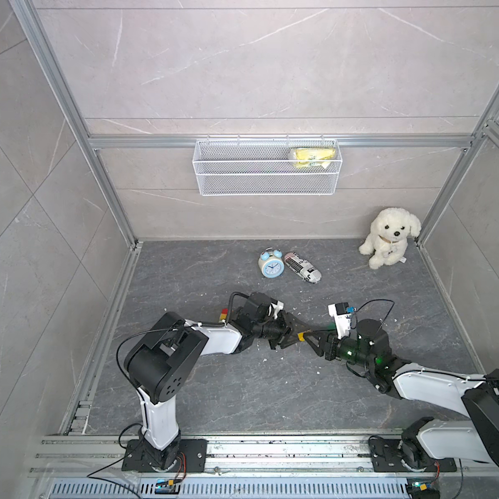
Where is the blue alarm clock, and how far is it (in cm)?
(271, 263), 106.2 cm
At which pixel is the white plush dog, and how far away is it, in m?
(387, 242), 1.061 m
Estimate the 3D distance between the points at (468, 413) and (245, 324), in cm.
47.2
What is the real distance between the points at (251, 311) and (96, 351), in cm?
58.4
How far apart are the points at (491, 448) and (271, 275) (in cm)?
74.3
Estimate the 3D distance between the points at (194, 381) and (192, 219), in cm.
60.7
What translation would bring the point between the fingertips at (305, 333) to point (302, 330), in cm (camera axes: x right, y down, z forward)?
-1.4, -1.7, -4.1
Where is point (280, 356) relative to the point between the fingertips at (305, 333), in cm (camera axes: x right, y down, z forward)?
-7.0, 7.9, 3.6
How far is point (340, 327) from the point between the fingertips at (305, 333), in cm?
13.1
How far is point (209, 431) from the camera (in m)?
0.793
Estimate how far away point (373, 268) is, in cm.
113.6
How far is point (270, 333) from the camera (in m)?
0.807
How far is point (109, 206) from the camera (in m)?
1.102
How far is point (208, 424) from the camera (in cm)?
80.3
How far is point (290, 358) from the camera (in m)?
0.918
